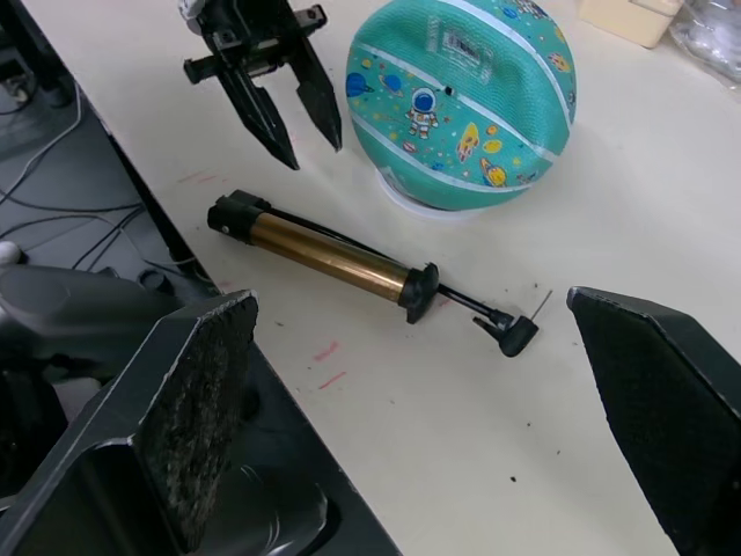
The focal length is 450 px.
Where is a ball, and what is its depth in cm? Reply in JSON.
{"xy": [463, 100], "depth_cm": 31.9}
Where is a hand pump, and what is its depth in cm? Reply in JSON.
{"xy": [330, 258], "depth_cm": 33.4}
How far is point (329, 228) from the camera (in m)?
0.374
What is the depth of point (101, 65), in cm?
46.2
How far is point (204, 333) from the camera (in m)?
0.074
